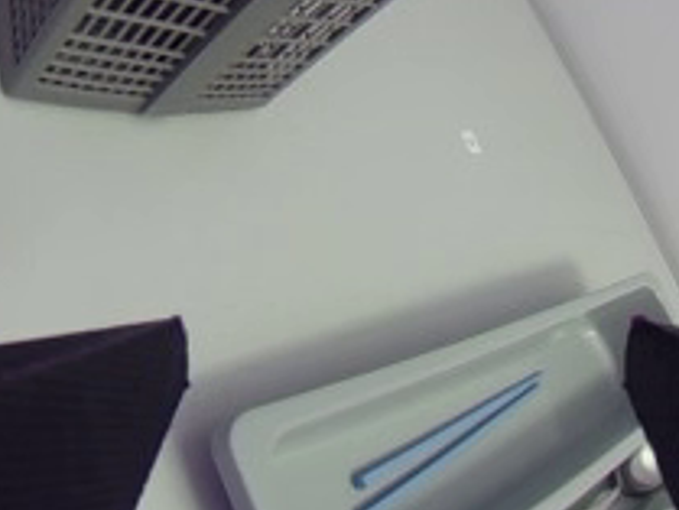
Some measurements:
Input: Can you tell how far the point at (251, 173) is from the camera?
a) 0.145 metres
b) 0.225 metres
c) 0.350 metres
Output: c)
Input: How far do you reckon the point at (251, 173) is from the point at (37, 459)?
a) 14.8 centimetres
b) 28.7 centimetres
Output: b)
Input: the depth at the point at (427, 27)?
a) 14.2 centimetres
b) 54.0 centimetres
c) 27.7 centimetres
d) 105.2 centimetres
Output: b)
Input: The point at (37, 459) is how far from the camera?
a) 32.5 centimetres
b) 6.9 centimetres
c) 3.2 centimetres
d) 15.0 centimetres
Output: b)
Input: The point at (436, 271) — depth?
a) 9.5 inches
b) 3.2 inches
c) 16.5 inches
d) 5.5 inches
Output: c)
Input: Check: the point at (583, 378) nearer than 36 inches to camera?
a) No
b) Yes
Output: b)
